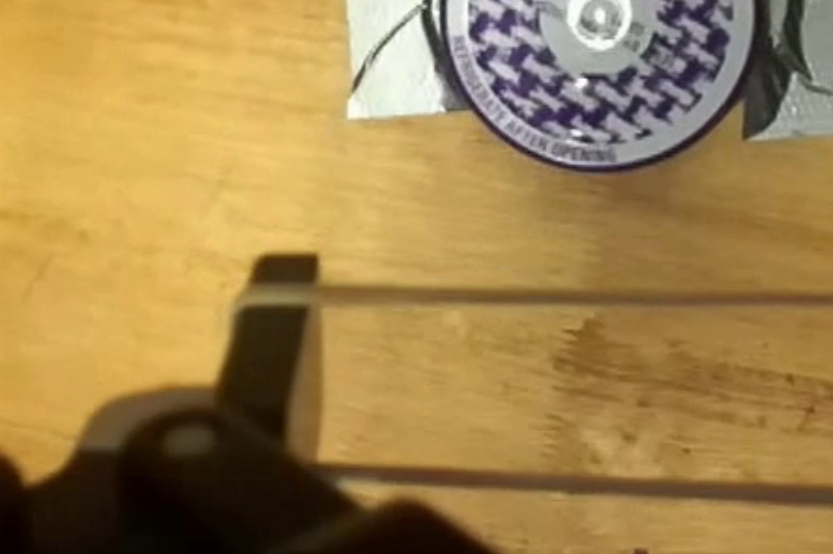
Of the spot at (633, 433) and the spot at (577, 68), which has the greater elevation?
the spot at (577, 68)
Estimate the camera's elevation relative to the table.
around 0.417 m
